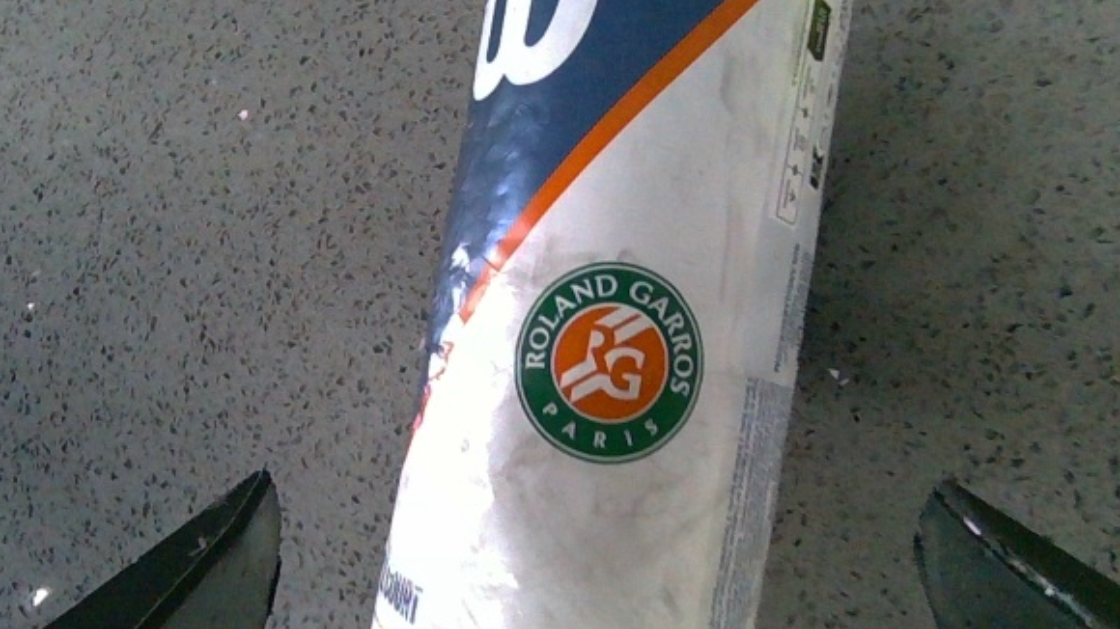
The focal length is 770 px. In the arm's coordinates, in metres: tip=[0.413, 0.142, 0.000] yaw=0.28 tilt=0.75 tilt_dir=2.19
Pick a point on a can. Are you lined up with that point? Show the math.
Can: pixel (570, 581)
Going straight down, the gripper lands at: (593, 496)
Gap right in the image ≈ -0.003 m
Gap up in the image ≈ -0.012 m
Image right, in the arm's axes = (cos(yaw), sin(yaw)) = (cos(0.28), sin(0.28)) = (0.961, 0.276)
Image up, in the arm's axes = (-sin(yaw), cos(yaw)) = (-0.276, 0.961)
Move = gap right * image right + gap up * image up = -0.003 * (0.961, 0.276) + (-0.012) * (-0.276, 0.961) = (0.000, -0.012) m
New position = tip + move = (0.413, 0.142) + (0.000, -0.012) = (0.413, 0.130) m
Distance to move = sqrt(0.000^2 + (-0.012)^2) = 0.012 m
Lined up (within 0.02 m)? 0.012 < 0.02, so yes
